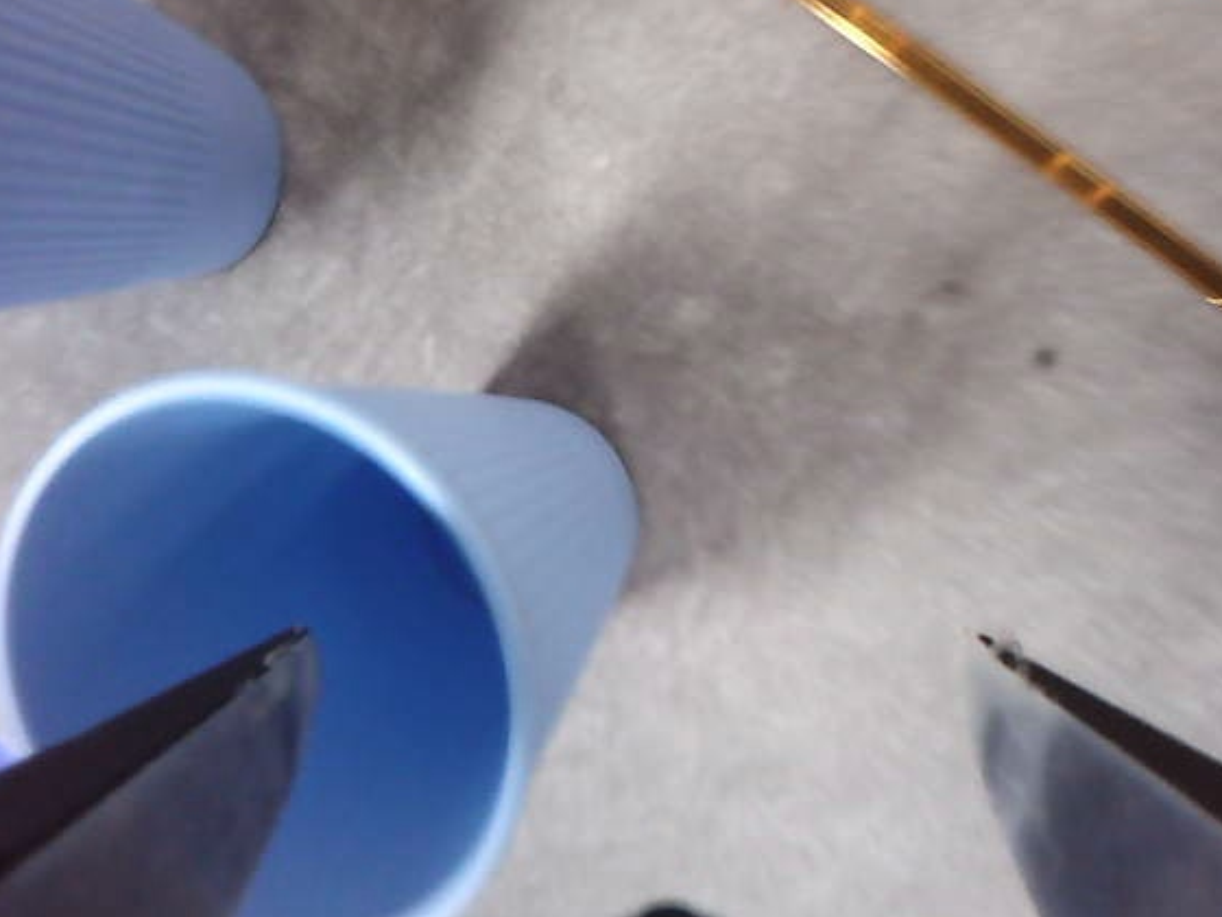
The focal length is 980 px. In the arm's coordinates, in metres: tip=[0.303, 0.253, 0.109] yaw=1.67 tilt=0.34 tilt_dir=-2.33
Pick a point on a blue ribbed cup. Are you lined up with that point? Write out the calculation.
Blue ribbed cup: at (112, 147)
Where the gripper would land: (747, 535)
Offset right in the picture ≈ -0.111 m
Offset up in the picture ≈ 0.077 m
Picture right, in the arm's axes = (cos(yaw), sin(yaw)) = (cos(1.67), sin(1.67)) = (-0.099, 0.995)
Picture up, in the arm's axes = (-sin(yaw), cos(yaw)) = (-0.995, -0.099)
Move = offset right × picture right + offset up × picture up = -0.111 × (-0.099, 0.995) + 0.077 × (-0.995, -0.099) = (-0.066, -0.118) m
Goal = tip + move = (0.303, 0.253) + (-0.066, -0.118) = (0.237, 0.135) m
Length of the move = √((-0.066)² + (-0.118)²) = 0.135 m
Lined up (within 0.02 m)? 0.135 ≥ 0.02, so no
